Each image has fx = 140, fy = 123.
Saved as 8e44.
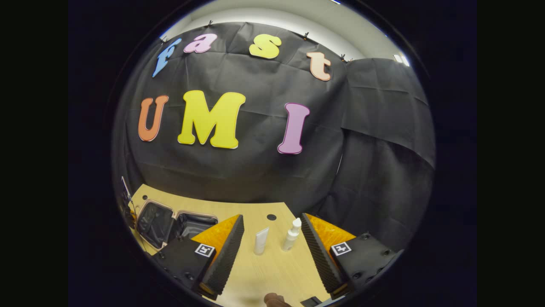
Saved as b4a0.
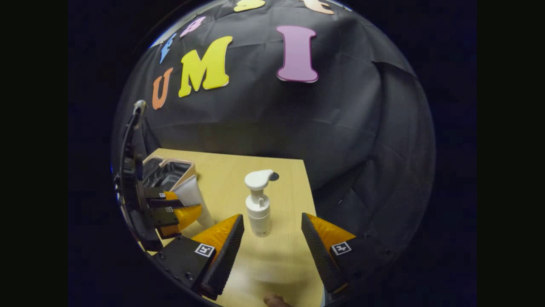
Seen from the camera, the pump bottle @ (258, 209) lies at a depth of 240mm.
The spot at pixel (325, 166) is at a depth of 726mm.
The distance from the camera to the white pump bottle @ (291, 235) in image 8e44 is 466mm.
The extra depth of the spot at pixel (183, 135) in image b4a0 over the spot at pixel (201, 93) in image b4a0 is 153mm.
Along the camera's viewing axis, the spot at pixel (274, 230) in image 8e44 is 664mm out.
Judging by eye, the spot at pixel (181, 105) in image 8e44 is 570mm from the camera.
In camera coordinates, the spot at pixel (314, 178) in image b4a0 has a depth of 782mm.
